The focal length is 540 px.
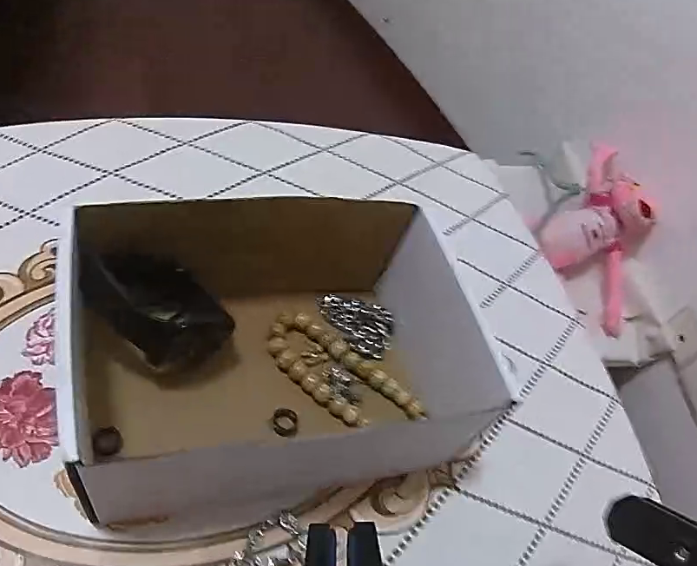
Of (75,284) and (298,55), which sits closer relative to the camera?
(75,284)

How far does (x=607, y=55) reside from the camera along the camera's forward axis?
86.5 cm

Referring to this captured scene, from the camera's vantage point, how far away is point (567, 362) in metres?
0.349

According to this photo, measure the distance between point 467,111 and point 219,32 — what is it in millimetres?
804

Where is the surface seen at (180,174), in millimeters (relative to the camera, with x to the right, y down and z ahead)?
(-112, -77, 346)

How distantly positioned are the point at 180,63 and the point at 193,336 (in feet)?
4.299

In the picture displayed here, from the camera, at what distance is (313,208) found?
26.0cm

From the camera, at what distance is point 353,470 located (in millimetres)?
224

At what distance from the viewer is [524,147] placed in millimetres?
1095

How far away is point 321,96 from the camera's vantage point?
1394 millimetres

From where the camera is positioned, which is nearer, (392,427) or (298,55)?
(392,427)

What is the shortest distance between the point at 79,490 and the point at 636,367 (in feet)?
3.012

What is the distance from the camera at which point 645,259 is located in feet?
2.719

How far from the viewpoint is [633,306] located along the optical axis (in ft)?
2.690

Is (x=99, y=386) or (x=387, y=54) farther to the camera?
(x=387, y=54)

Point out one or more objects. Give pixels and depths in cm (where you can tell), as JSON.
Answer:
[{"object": "silver chain", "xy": [360, 320]}, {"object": "white cardboard box", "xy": [278, 477], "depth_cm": 20.1}, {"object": "black watch", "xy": [165, 320], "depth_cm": 21.8}, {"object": "bead bracelet", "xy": [321, 364]}]

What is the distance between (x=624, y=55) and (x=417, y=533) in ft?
3.081

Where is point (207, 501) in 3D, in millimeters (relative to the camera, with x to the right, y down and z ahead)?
(-59, 89, 203)
